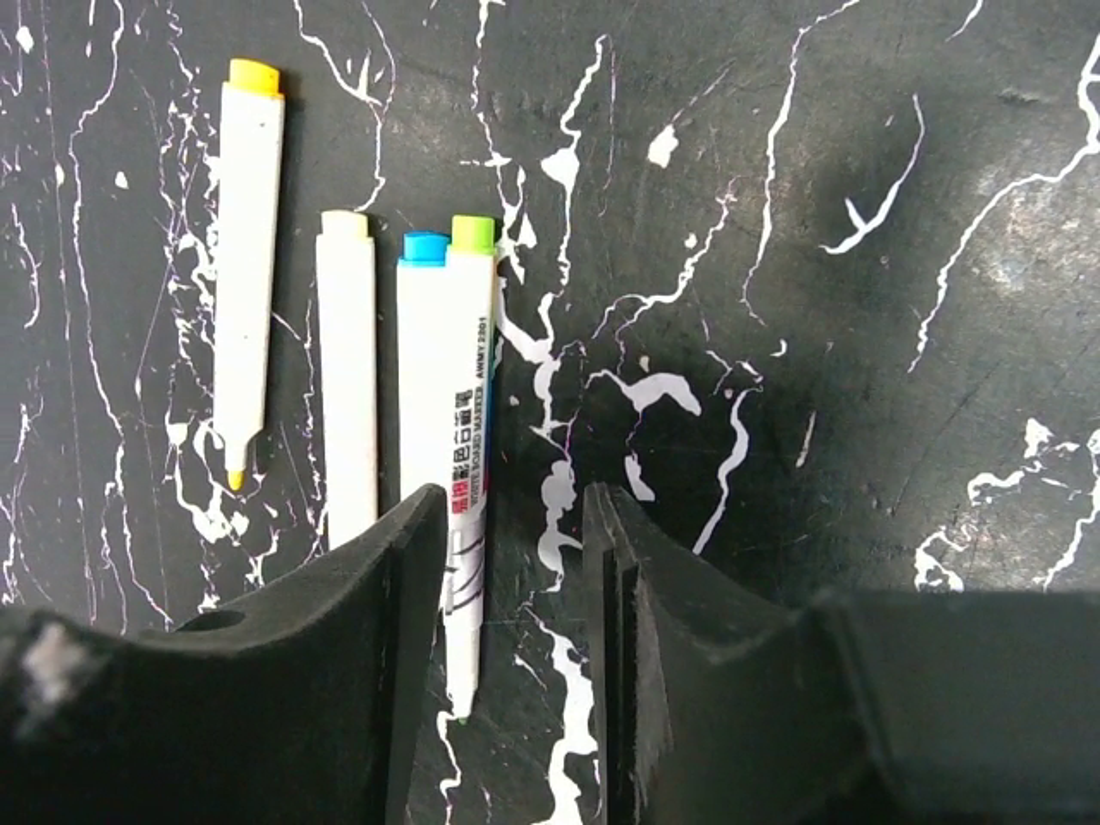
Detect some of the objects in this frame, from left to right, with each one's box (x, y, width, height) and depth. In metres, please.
1. white marker with yellow cap: [213, 58, 71, 434], 0.155 m
2. white marker with yellow cap: [316, 210, 62, 338], 0.154 m
3. white marker with green cap: [440, 215, 57, 503], 0.141 m

